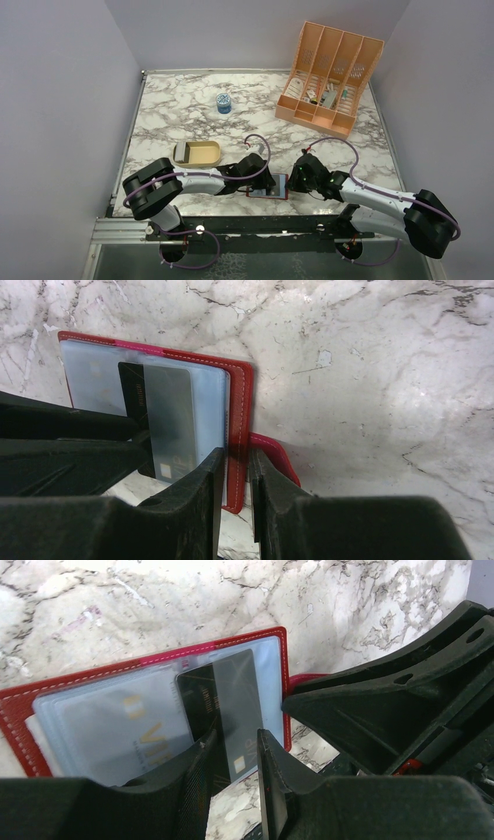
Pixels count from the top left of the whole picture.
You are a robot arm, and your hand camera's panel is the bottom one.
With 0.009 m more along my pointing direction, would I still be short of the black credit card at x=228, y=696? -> yes
